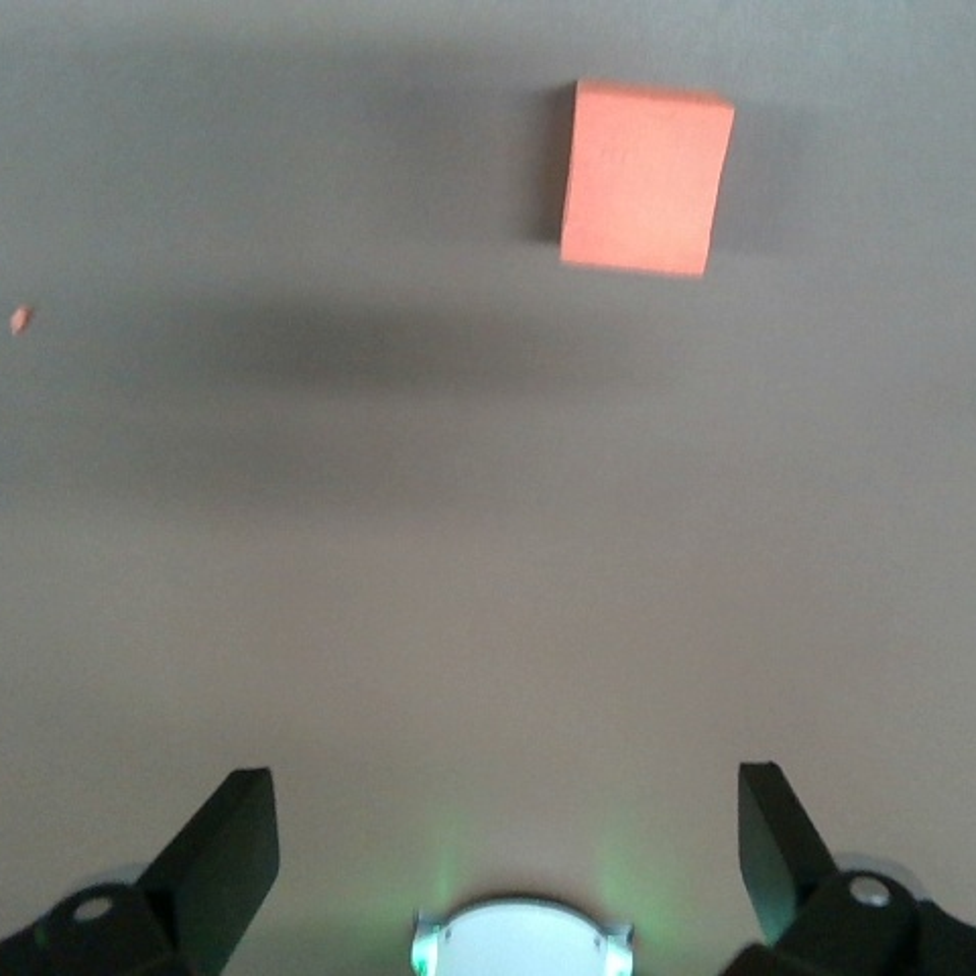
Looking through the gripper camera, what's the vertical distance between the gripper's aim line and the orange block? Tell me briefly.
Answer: Approximately 7.0 in up.
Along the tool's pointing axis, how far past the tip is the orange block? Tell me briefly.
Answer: The orange block: 6.3 in.
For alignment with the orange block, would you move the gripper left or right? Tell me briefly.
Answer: Right, I think.
